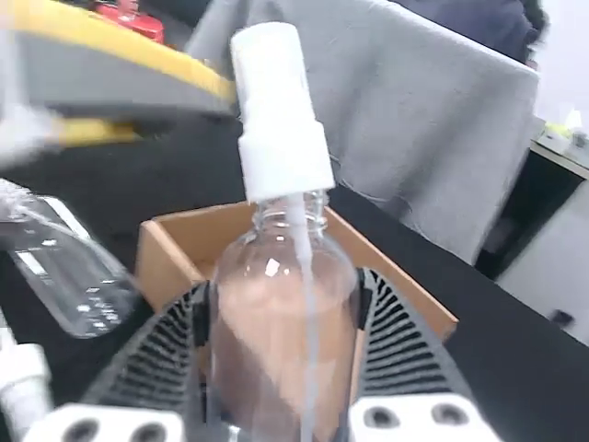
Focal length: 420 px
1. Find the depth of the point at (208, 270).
The depth is 31.7 centimeters.
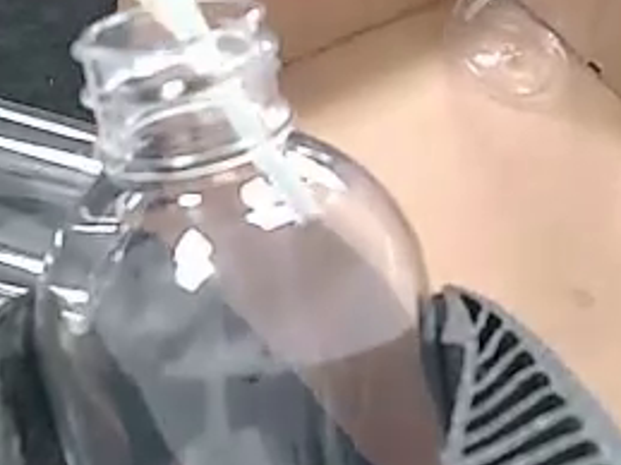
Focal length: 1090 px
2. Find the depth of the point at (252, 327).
The depth is 11.9 centimeters.
